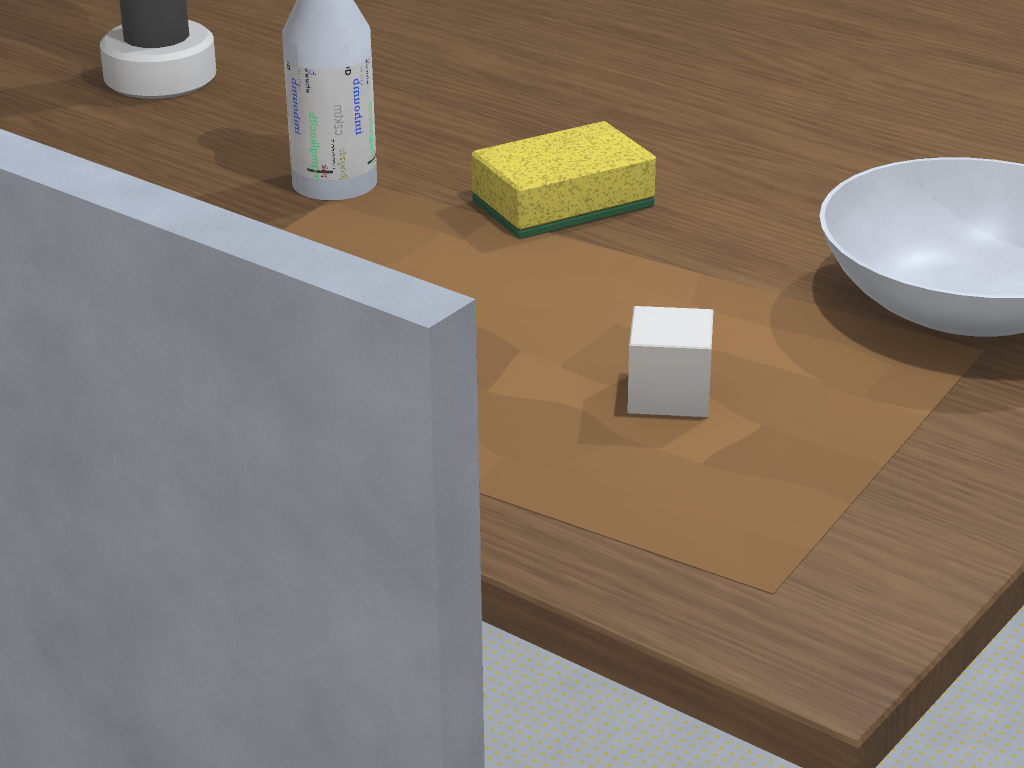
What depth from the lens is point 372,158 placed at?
143.6cm

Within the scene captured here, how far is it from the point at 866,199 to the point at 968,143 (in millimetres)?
204

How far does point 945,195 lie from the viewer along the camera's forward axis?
1.35 metres

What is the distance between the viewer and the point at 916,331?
1269 mm

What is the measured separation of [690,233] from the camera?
4.542 ft

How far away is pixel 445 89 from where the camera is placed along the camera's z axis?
5.239 feet

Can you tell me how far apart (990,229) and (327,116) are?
0.44 m

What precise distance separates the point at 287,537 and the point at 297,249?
0.09m

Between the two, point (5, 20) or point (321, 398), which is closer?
point (321, 398)

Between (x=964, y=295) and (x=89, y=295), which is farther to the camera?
(x=964, y=295)

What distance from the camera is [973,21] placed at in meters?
1.71

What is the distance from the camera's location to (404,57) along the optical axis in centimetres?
165.3

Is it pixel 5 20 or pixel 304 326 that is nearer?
pixel 304 326

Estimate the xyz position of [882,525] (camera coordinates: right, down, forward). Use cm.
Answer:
(19.2, 7.3, 109.3)

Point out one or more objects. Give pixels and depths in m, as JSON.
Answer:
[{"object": "sponge", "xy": [563, 179], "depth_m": 1.372}]

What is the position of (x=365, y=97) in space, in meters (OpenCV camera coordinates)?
(-0.098, -0.191, 1.408)

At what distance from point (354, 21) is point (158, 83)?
25.2 centimetres

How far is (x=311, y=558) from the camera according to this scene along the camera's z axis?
2.058 ft
